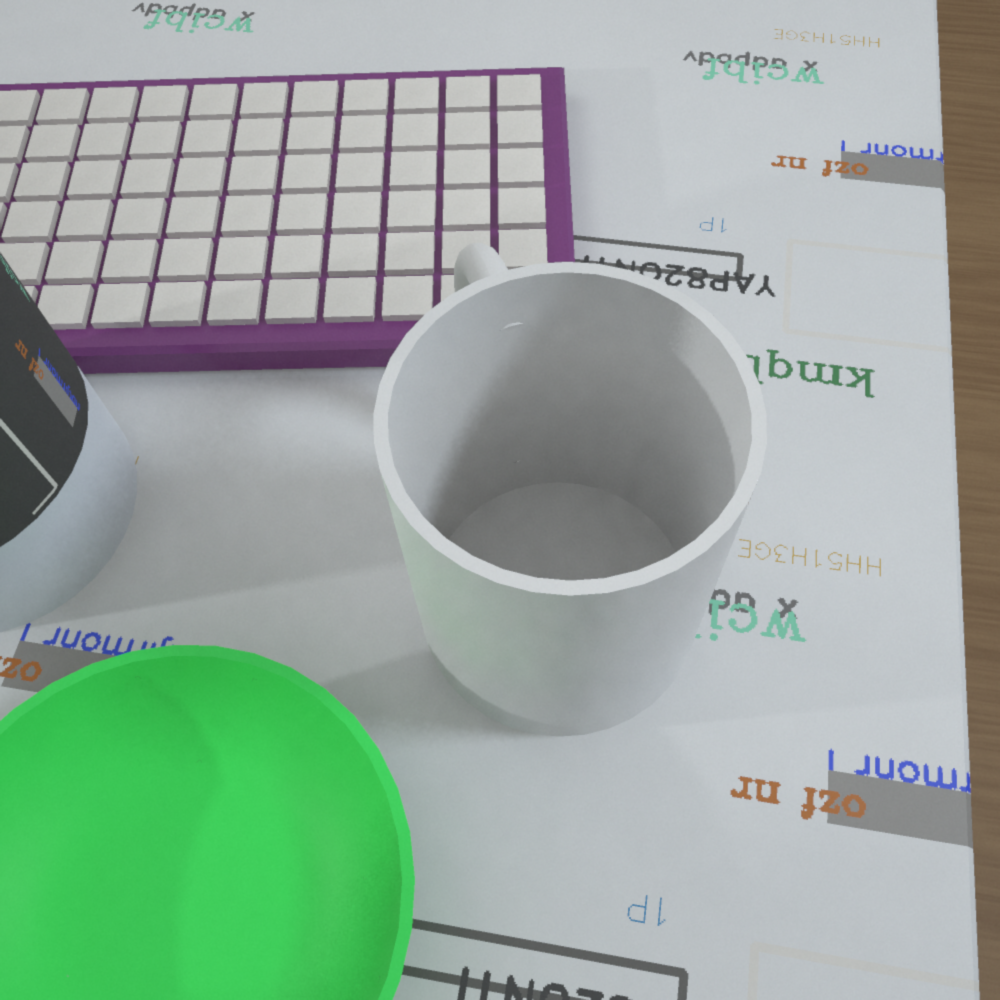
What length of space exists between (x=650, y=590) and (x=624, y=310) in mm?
72

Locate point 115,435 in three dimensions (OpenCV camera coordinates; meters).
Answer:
(-0.117, -0.020, 0.308)

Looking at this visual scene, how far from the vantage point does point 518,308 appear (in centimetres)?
23.4

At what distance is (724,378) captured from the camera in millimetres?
221

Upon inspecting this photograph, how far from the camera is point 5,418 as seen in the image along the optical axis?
24.4cm

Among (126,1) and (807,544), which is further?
(126,1)

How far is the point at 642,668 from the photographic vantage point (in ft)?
0.789

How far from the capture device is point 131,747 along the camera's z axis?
0.270 m

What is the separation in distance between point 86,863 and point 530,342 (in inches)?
6.93

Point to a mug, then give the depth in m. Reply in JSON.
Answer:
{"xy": [565, 483], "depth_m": 0.311}

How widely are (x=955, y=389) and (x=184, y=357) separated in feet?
3.092

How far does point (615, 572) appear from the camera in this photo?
0.297 meters

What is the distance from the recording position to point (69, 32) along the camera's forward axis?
0.423 meters

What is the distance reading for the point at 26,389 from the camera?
25.0cm

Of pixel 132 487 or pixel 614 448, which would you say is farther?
pixel 132 487

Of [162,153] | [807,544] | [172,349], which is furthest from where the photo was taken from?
[162,153]

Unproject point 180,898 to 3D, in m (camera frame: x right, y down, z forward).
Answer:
(-0.081, 0.102, 0.258)

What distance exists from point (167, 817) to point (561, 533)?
134 mm
